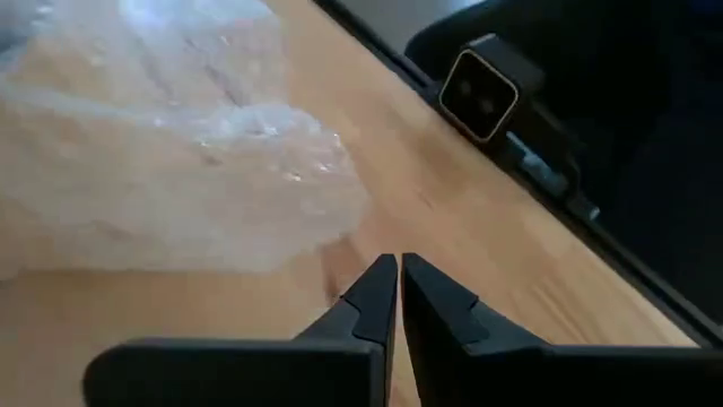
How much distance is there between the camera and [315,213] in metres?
0.198

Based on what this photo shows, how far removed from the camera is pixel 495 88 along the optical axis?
0.202 meters

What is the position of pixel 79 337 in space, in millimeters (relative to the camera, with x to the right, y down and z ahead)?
(-122, 56, 155)

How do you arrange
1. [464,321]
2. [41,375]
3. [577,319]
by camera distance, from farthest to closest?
[577,319] → [41,375] → [464,321]

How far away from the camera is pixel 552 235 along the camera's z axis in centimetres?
21.2

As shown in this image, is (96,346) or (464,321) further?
(96,346)

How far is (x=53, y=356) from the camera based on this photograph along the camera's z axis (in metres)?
0.151

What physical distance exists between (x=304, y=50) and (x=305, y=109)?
5.7cm

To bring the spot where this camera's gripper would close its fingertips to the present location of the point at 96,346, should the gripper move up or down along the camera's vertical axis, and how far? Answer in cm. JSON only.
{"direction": "down", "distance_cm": 4.0}

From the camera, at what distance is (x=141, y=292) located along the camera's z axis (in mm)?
168

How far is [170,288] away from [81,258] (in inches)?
1.67

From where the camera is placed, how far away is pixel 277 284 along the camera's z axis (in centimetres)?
17.7

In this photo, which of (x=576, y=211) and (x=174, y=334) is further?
(x=576, y=211)

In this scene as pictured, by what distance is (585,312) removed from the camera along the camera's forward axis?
19.2 centimetres

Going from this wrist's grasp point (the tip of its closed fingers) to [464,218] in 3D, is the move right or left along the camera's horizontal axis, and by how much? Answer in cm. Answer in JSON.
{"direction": "right", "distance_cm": 4.7}

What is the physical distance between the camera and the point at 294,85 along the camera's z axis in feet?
0.800

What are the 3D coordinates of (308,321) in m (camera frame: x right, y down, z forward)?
(-0.026, 0.053, 0.171)

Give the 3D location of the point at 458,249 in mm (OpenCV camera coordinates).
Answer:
(51, 22, 200)

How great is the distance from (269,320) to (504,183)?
0.517ft

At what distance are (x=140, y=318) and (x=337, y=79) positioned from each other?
18.3cm

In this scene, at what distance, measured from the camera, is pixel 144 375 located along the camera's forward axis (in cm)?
3.6

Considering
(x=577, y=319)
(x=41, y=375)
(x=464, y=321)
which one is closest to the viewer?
(x=464, y=321)

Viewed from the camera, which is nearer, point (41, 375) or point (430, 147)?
point (41, 375)

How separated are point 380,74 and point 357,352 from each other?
250 mm

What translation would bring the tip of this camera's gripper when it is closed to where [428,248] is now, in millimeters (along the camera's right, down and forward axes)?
(24, 3, 88)

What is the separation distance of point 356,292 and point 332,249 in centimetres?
11.2

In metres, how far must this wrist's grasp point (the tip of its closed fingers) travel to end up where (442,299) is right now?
0.036
